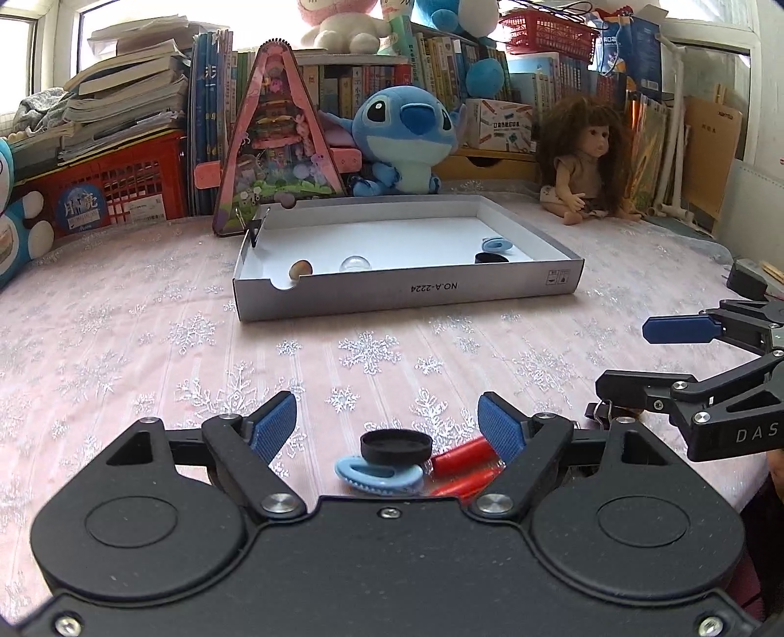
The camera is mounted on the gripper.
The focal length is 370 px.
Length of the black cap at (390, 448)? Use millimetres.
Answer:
31 mm
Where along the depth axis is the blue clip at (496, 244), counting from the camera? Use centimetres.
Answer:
38.9 cm
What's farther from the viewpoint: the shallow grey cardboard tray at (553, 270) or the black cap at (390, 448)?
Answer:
The shallow grey cardboard tray
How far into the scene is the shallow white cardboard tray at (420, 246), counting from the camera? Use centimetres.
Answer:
40.0 cm
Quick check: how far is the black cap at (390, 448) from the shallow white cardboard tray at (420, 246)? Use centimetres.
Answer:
28.4 cm
